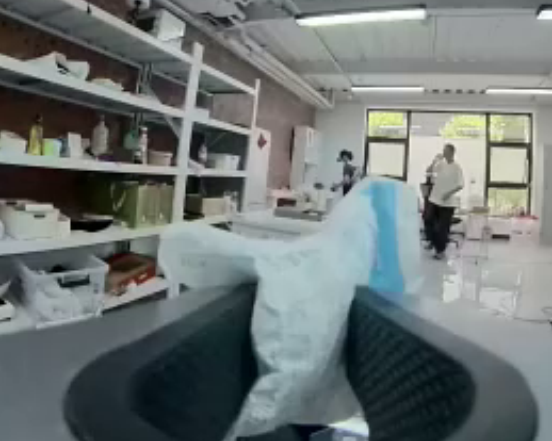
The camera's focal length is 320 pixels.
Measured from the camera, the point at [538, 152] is 14.3 ft away.
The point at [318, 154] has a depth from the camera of 18.8 ft.
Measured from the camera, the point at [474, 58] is 11.3 ft away.
